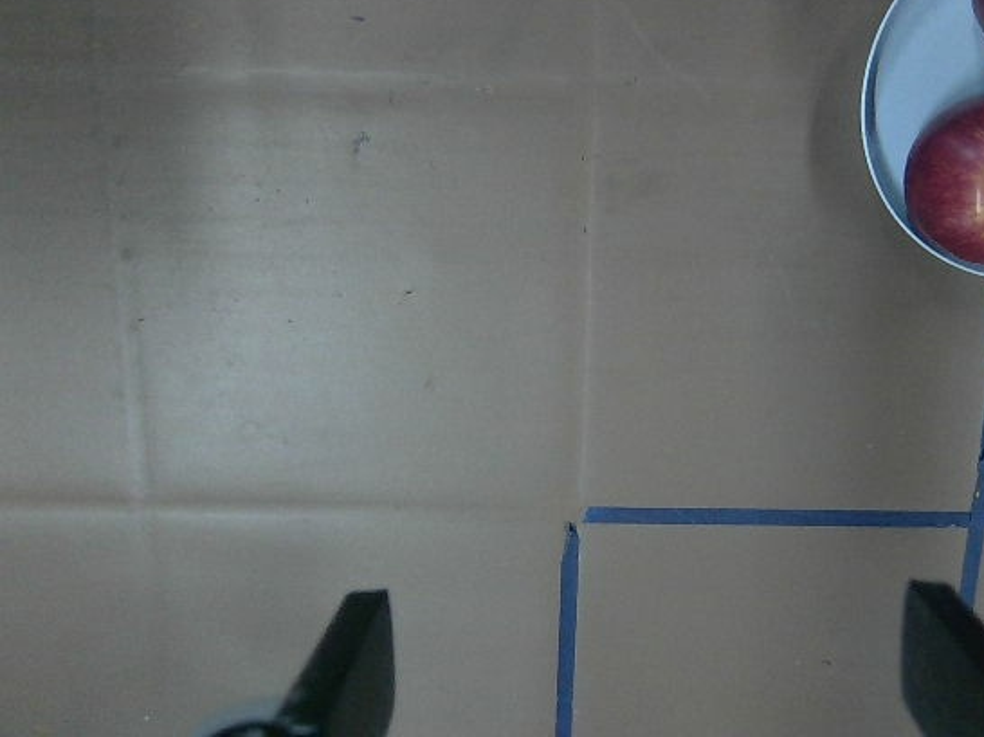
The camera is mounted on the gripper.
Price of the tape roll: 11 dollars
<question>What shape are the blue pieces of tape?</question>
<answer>They are long, thin, straight strips.</answer>
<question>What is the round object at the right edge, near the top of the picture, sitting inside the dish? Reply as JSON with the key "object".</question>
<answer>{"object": "red apple"}</answer>
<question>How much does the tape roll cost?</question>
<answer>11 dollars</answer>
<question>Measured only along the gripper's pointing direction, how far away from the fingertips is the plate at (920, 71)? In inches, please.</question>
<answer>11.1 inches</answer>
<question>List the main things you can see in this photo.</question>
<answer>Apple, dish, blue tape, cardboard, dark gripper fingers</answer>
